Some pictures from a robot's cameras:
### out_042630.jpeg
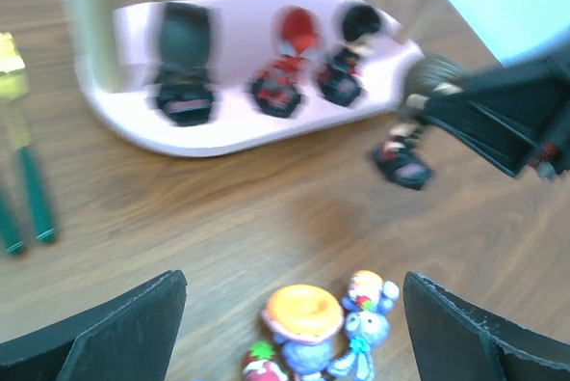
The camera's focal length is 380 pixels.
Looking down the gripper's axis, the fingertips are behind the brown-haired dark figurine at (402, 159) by 155 millimeters.
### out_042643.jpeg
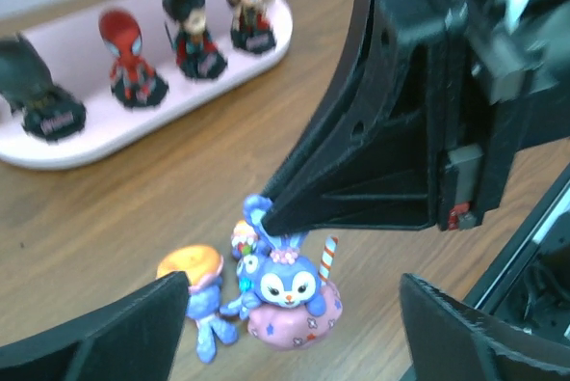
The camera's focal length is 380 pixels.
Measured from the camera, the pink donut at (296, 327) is 200 millimeters away.
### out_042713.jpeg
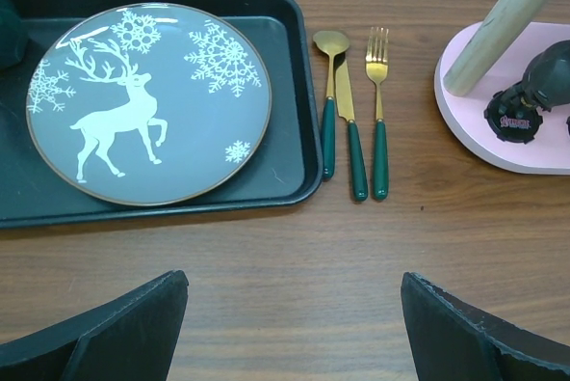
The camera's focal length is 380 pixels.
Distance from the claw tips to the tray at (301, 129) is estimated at 249 millimeters.
